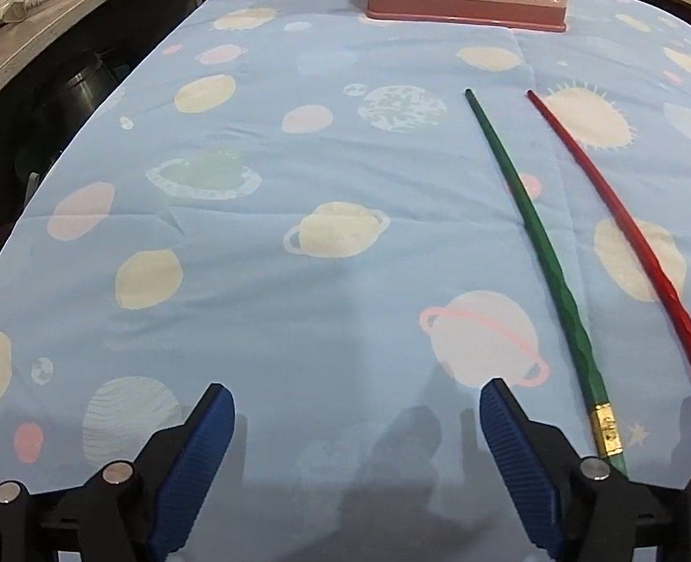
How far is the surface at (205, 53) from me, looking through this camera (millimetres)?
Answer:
307 millimetres
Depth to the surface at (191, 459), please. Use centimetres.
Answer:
8.5 centimetres
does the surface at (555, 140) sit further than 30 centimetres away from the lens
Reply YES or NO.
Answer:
NO
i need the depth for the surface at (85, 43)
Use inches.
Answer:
19.3 inches
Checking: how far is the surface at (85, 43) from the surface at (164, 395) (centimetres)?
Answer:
63.6 centimetres
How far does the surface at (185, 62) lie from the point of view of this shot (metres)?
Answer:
0.301 metres
